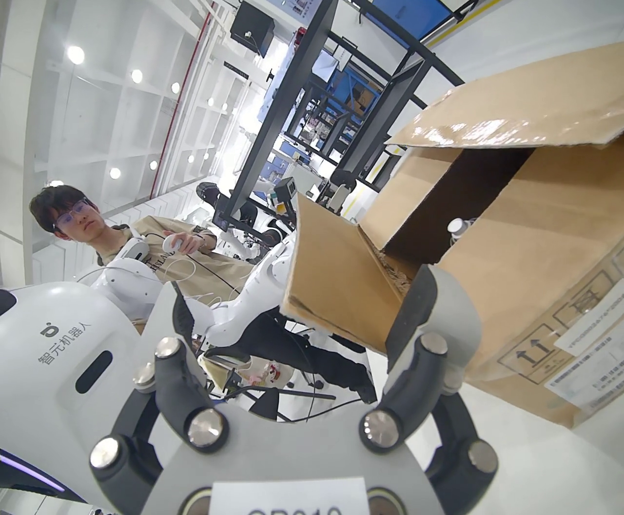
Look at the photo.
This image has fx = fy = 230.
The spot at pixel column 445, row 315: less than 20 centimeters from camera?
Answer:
yes
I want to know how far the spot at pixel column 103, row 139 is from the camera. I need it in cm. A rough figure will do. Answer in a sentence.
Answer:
From where the picture was taken, the spot at pixel column 103, row 139 is about 371 centimeters away.
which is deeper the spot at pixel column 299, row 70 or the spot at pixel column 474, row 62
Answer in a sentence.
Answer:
Between the spot at pixel column 299, row 70 and the spot at pixel column 474, row 62, the object deeper in the scene is the spot at pixel column 474, row 62.
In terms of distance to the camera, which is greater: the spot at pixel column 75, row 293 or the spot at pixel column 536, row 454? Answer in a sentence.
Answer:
Of the spot at pixel column 75, row 293 and the spot at pixel column 536, row 454, the one farther from the camera is the spot at pixel column 75, row 293.
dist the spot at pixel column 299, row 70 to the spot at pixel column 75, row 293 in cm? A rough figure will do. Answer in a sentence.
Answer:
The real-world distance between the spot at pixel column 299, row 70 and the spot at pixel column 75, row 293 is approximately 81 centimeters.
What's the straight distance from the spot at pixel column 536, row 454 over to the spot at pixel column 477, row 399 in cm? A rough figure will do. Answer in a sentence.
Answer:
The straight-line distance between the spot at pixel column 536, row 454 and the spot at pixel column 477, row 399 is 8 centimeters.
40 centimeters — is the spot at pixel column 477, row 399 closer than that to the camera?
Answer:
yes
